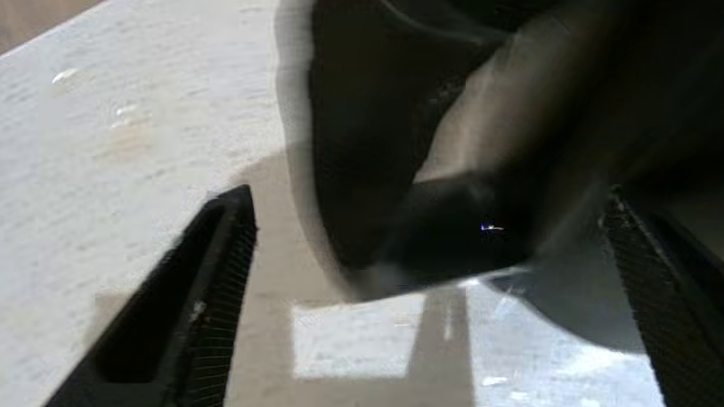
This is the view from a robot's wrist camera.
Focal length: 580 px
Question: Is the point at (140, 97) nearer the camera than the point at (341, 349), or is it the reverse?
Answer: The point at (341, 349)

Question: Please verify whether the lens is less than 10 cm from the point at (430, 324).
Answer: No

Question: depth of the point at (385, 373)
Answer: 21.0 cm

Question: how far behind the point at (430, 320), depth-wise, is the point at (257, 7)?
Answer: 5.2 cm

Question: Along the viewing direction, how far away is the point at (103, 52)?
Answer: 26.4 cm

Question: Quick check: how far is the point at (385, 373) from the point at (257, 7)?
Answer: 17.2 cm

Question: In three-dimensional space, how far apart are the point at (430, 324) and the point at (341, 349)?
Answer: 3.5 cm

